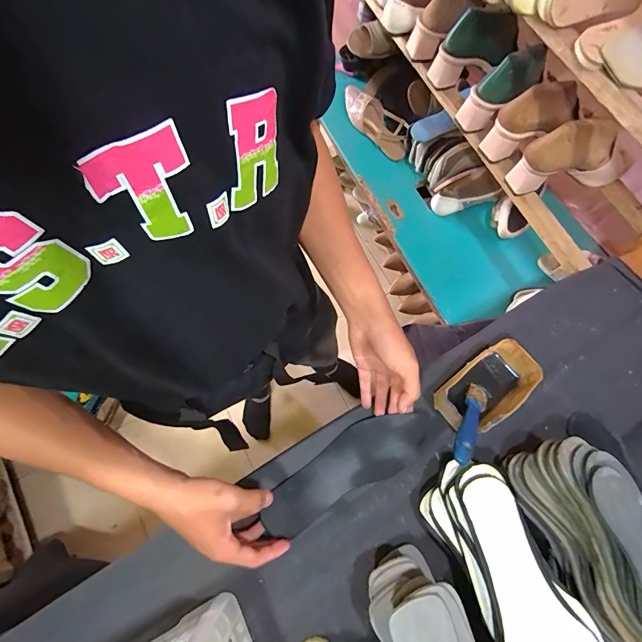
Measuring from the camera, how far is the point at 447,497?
439mm

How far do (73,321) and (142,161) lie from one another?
0.111 metres

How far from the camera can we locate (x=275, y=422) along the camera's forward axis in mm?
1351

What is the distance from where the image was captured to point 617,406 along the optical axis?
52.4cm

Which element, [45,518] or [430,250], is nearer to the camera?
[430,250]

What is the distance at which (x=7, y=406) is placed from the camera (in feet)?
1.142

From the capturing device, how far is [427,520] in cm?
45.6

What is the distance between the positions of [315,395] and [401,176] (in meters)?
0.808

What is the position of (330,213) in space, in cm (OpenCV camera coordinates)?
(1.1, -12.2, 42.2)

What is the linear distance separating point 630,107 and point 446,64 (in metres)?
0.363

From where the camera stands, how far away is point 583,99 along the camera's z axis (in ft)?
2.221

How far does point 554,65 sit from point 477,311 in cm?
47.3

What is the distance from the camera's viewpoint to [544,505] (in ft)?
1.414

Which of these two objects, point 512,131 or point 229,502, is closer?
point 229,502

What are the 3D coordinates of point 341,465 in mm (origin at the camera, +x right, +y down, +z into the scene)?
(27, 195, 500)

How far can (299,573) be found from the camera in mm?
462

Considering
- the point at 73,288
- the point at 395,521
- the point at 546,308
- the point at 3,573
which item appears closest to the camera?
the point at 73,288

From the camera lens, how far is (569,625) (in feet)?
1.259

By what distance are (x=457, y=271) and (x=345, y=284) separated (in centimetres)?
55.8

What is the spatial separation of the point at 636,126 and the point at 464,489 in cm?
49.9

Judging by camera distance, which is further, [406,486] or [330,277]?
[406,486]

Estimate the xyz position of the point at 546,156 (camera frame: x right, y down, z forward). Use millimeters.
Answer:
(364, -267, 602)

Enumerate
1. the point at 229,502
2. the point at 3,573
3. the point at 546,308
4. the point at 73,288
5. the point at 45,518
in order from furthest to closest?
the point at 45,518
the point at 3,573
the point at 546,308
the point at 229,502
the point at 73,288
